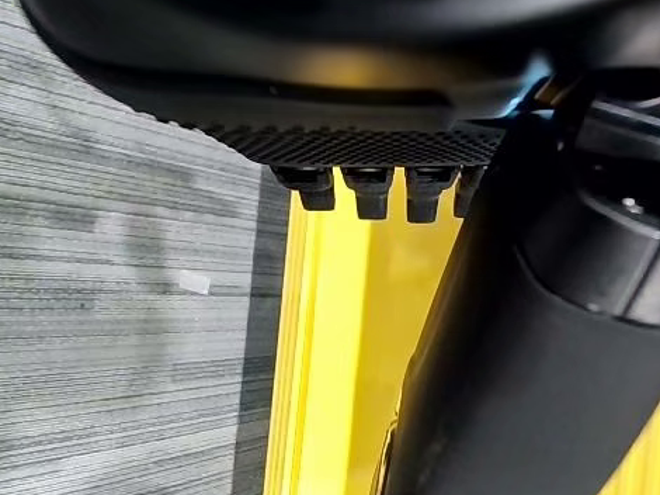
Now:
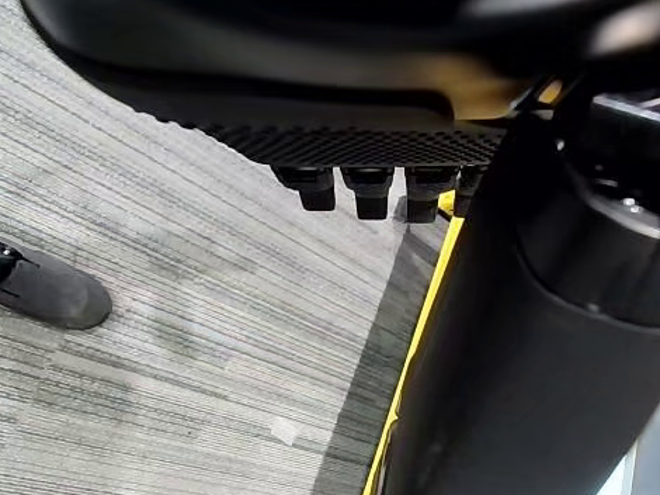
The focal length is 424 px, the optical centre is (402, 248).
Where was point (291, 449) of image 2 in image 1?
[209, 297]
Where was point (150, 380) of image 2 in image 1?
[3, 264]
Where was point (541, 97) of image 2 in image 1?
on the gripper
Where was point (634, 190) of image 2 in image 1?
on the gripper
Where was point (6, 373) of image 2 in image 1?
out of view
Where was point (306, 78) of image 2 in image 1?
on the gripper
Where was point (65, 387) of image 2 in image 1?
out of view
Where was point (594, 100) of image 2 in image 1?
on the gripper
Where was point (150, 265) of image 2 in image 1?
out of view
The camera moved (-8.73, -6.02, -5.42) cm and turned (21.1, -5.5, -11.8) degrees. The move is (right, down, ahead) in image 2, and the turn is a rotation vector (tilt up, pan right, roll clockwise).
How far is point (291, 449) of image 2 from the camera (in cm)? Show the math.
In image 1: (209, 297)
Lens distortion: small
Without the rotation = (209, 297) rotated by (-21.1, 5.5, 11.8) degrees = (217, 422)
Parallax in x = 217 − 291 = -74 px
Pixels from centre = 217 − 402 = -185 px
Depth = (focal length × move right − pixels from centre × move ahead) ÷ parallax = (424 × (-8.73) − (-185) × (-5.42)) ÷ (-74) = (-3701.52 − 1002.7) ÷ (-74) = -4704.22 ÷ (-74) = 63.6 cm
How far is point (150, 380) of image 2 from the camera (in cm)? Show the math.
In image 1: (3, 264)
Lens distortion: small
Without the rotation = (3, 264) rotated by (-21.1, 5.5, 11.8) degrees = (47, 342)
Parallax in x = 47 − 150 = -103 px
Pixels from centre = 47 − 402 = -355 px
Depth = (focal length × move right − pixels from centre × move ahead) ÷ parallax = (424 × (-8.73) − (-355) × (-5.42)) ÷ (-103) = (-3701.52 − 1924.1) ÷ (-103) = -5625.62 ÷ (-103) = 54.6 cm
